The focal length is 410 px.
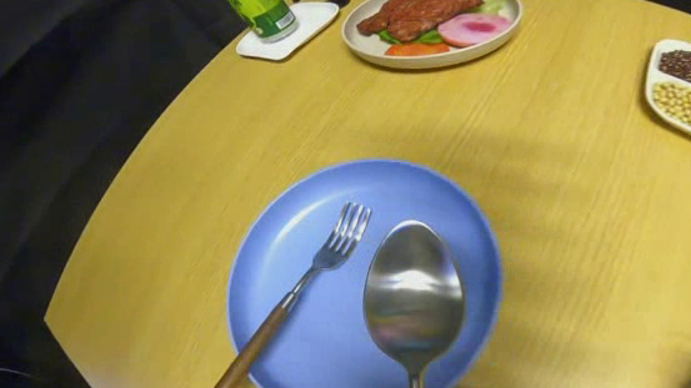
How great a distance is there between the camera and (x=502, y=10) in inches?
16.67

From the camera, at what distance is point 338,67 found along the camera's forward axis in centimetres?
46.3

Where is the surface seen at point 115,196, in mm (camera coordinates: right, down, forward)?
(-319, -17, 508)

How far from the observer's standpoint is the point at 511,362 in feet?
0.705

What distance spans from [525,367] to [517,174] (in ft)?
0.544

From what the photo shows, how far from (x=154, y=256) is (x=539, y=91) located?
419 mm

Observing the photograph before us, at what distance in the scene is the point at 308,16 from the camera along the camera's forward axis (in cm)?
56.7

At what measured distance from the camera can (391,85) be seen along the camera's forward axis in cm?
40.9

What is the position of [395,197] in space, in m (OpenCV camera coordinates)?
(0.037, 0.003, 0.309)

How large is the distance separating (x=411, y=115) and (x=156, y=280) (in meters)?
0.305

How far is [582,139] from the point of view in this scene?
0.294m

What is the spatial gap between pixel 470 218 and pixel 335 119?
0.198 meters

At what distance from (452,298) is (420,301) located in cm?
1.3

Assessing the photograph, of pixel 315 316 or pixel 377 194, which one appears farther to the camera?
pixel 377 194

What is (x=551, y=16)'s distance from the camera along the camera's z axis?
40.9 centimetres

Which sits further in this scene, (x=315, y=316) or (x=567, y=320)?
(x=315, y=316)

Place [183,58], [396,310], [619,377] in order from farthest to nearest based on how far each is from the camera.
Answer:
[183,58] → [619,377] → [396,310]

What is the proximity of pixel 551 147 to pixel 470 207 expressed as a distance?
103 millimetres

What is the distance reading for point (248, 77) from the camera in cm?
52.9

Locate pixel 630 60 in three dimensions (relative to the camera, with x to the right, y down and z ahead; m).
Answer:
(0.273, -0.182, 0.330)

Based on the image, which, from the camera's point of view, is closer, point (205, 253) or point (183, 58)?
point (205, 253)

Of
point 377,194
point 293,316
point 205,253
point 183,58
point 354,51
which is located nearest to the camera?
point 293,316

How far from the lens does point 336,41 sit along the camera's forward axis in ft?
1.654
